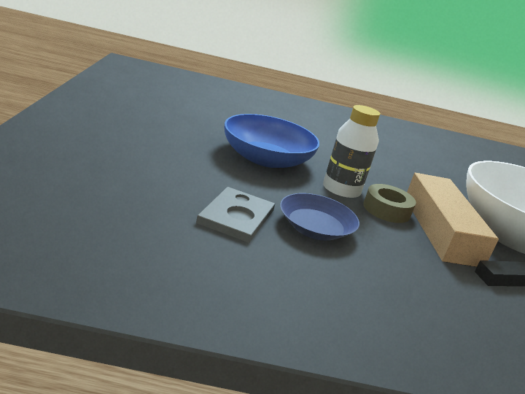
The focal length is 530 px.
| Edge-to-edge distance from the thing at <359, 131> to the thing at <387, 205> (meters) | 0.009 |
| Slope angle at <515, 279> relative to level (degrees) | 90 |
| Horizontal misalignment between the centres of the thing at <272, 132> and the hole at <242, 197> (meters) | 0.135 |
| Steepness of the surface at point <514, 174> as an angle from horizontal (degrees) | 74 |
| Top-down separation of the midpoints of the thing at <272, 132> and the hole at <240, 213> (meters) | 0.166 |
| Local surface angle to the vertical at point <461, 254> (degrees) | 0 |
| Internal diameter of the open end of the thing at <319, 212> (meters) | 0.077 |
